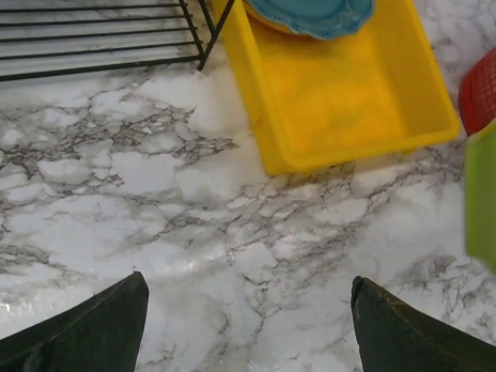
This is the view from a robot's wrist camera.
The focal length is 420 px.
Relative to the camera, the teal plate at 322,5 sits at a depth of 48.4 cm.
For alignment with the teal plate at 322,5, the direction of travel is right.
